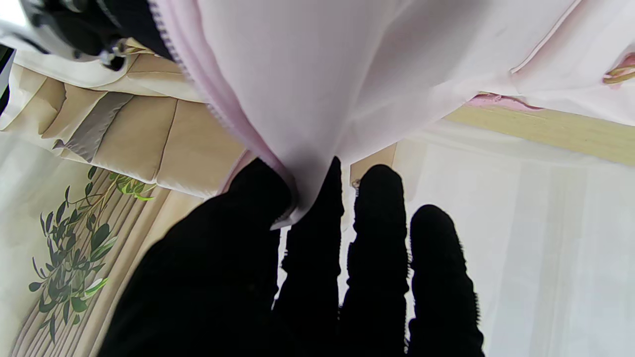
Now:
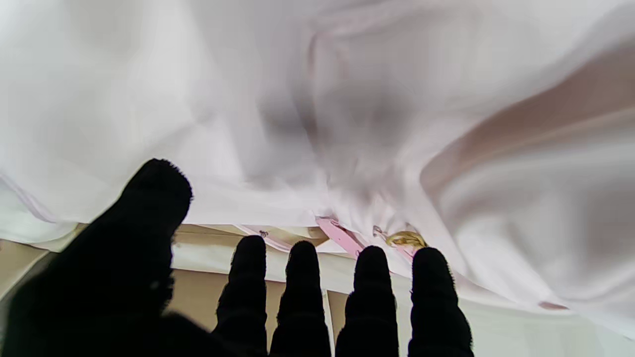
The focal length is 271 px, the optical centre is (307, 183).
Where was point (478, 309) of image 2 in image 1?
[484, 147]
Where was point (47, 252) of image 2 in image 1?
[106, 93]
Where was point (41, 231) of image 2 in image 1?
[98, 77]
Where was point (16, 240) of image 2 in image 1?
[78, 85]
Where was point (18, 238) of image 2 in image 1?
[80, 83]
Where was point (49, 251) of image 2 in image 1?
[107, 92]
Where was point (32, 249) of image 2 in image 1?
[93, 92]
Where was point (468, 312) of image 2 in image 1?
[473, 149]
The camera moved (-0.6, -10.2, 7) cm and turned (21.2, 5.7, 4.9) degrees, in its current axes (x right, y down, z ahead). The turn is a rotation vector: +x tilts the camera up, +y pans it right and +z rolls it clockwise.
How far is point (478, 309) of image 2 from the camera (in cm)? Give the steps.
In image 1: (484, 147)
Lens distortion: small
Corrected for the turn = (484, 147) rotated by (-21.2, -5.7, -4.9) degrees = (450, 234)
Disparity in y = 234 − 309 = -75 px
Pixels from centre = 234 − 183 = 51 px
Depth = (focal length × move down − pixels from centre × move ahead) / disparity = (271 × (-10.2) − 51 × 7) / (-75) = (-2764.2 − 357) / (-75) = -3121.2 / (-75) = 41.6 cm
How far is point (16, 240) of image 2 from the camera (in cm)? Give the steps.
In image 1: (78, 85)
Lens distortion: too large to triangulate
Depth ≈ 74.3 cm
